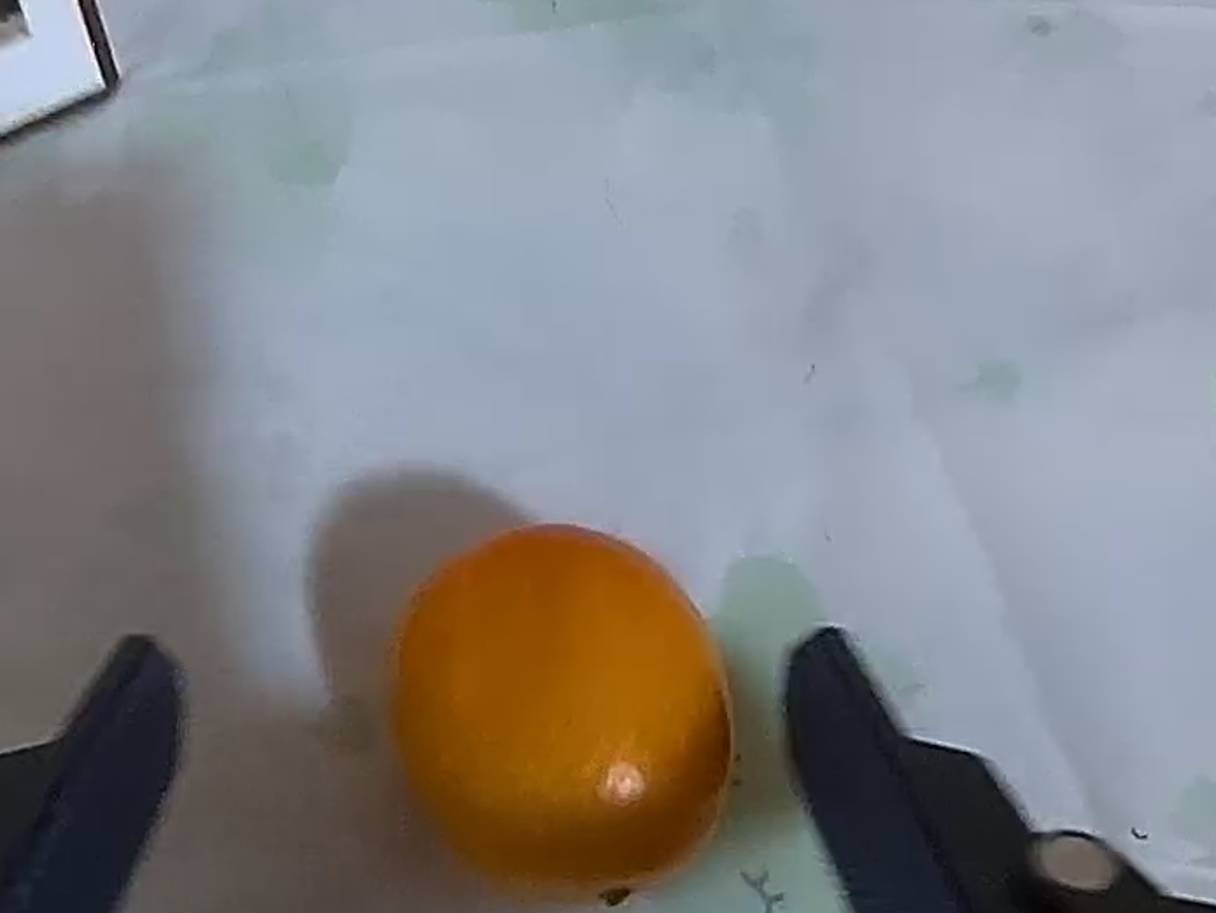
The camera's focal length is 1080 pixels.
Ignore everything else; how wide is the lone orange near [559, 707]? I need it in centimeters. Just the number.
3.8
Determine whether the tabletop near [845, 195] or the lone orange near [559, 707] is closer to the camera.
lone orange
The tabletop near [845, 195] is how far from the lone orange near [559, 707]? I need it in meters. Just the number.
0.125
